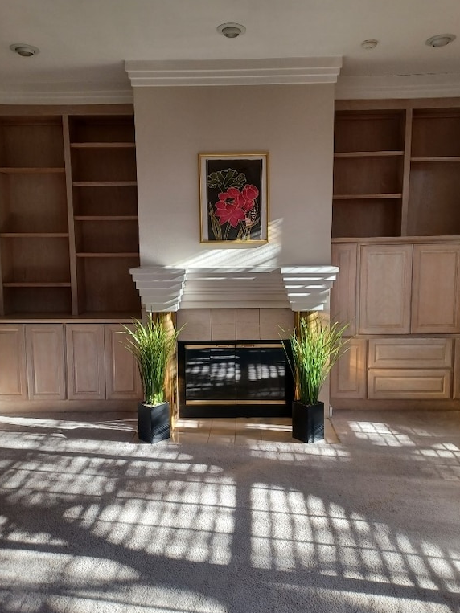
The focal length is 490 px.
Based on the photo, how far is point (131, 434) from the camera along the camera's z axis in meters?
3.74

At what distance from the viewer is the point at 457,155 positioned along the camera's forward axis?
4262mm

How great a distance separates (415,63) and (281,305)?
6.79 feet

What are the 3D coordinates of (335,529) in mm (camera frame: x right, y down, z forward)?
(534, 1128, 2431)

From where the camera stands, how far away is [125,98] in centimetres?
405

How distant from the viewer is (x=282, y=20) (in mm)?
2889

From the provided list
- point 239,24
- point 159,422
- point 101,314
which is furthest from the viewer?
point 101,314

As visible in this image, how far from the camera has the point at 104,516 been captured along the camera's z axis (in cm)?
259

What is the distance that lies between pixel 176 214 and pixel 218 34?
1.24 meters

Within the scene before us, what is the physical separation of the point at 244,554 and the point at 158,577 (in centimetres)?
41

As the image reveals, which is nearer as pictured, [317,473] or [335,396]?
[317,473]

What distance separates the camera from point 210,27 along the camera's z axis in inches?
118

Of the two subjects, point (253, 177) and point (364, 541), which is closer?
point (364, 541)

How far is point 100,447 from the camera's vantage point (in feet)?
11.4

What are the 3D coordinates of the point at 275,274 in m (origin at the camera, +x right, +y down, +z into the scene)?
(0.35, -0.25, 3.72)

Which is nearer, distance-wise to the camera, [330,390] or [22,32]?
[22,32]

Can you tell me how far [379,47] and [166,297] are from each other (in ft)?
7.54

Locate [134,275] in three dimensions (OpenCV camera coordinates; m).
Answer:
(-0.71, -0.23, 3.63)

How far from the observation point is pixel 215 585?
2047mm

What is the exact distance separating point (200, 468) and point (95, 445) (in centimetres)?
87

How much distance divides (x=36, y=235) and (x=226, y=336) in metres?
1.88

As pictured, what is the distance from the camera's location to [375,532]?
2.40 metres

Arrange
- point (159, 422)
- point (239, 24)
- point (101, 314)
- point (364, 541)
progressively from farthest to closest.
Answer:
1. point (101, 314)
2. point (159, 422)
3. point (239, 24)
4. point (364, 541)
